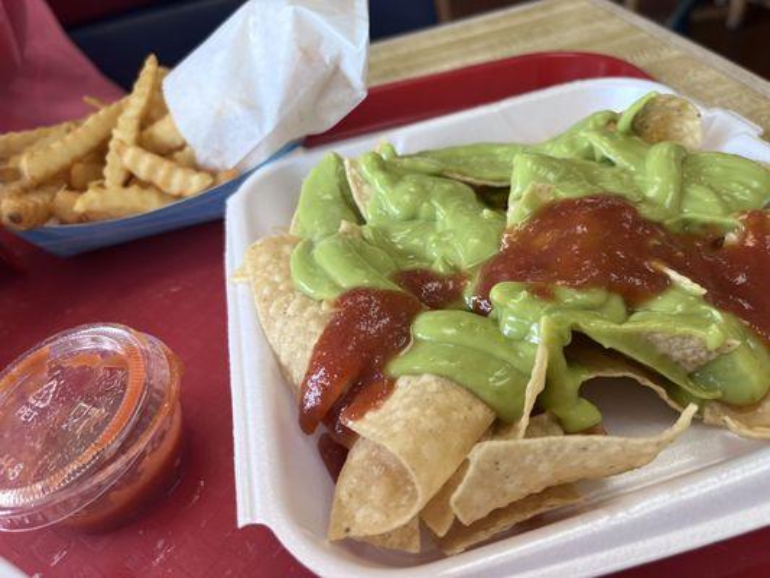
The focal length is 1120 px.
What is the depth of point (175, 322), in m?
0.56
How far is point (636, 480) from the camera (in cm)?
41.1
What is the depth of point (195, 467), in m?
0.47
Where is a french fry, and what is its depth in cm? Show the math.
Position in the image: (130, 122)
Endpoints: (109, 184), (153, 55)
Apparent span = √((153 − 109)² + (184 − 55)²) = 136 px
Actual span ≈ 7.4 cm
Distance from the camera = focal length × actual span / apparent span = 1120 × 7.4 / 136 = 60.9 cm
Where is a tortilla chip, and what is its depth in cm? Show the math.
Position in the image: (549, 466)
Endpoints: (454, 494), (688, 425)
Apparent span = √((688 − 454)² + (494 − 425)²) = 244 px
Actual span ≈ 8.3 cm
Distance from the camera = focal length × actual span / apparent span = 1120 × 8.3 / 244 = 38.1 cm
